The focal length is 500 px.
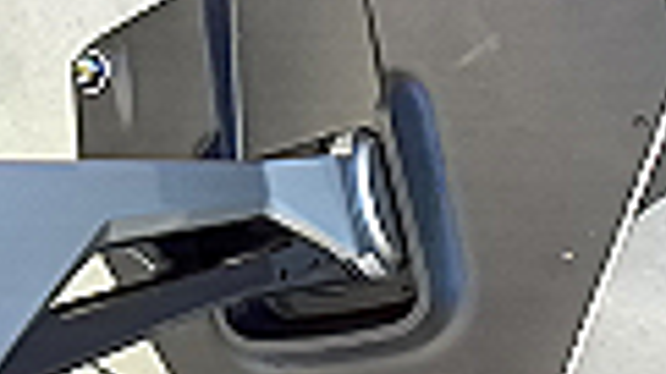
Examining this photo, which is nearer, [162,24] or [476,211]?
[476,211]

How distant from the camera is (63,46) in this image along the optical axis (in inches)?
40.33

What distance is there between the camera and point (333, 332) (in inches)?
16.34

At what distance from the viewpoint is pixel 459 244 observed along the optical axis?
394 mm

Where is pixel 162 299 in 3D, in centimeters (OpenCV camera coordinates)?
(-7.8, 5.2, 23.0)

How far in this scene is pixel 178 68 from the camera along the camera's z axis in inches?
22.46

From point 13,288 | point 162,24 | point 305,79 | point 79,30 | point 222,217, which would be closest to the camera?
point 13,288

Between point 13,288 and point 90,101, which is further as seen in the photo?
point 90,101

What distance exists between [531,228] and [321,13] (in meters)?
0.316

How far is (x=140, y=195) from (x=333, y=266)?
0.574 ft

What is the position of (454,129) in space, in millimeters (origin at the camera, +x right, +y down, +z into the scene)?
(100, -48, 407)

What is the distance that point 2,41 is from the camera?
1.102m

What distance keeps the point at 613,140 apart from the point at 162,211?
0.313 meters

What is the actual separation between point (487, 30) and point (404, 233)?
182 millimetres

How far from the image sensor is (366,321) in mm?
418

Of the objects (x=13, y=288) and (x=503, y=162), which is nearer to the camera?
(x=13, y=288)

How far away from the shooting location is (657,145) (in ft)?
1.128

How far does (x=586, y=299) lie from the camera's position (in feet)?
1.164

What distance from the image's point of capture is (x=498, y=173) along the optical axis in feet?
1.274

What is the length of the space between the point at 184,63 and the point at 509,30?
35.4 centimetres

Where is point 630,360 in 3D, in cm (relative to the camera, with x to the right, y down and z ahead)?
(37.6, 22.0, 62.1)

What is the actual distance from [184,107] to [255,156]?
10.1cm

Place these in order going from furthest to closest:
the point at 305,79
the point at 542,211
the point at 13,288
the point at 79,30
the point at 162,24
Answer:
the point at 79,30 → the point at 162,24 → the point at 305,79 → the point at 542,211 → the point at 13,288
